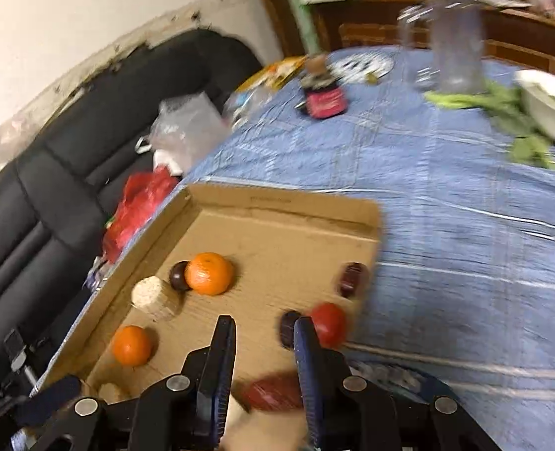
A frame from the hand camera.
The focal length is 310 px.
Q1. distance from camera to pixel (38, 210)?
A1. Pixel (38, 210) sits about 76.6 centimetres away.

Q2. Checking: how far is the shallow cardboard tray at (266, 201) from my camera right now?
A2. Somewhere near 27.0 centimetres.

